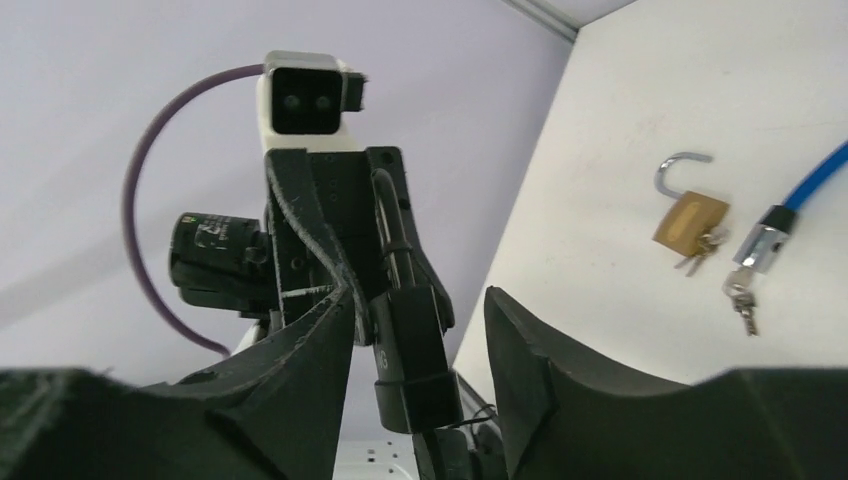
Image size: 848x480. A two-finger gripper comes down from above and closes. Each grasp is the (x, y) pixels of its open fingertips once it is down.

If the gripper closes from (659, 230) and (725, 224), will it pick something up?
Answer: Yes

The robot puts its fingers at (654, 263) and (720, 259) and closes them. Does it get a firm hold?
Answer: No

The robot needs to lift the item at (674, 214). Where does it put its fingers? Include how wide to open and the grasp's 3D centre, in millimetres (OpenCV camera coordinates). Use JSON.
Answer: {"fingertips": [[674, 261], [720, 190]], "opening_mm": 86, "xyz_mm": [293, -18, 461]}

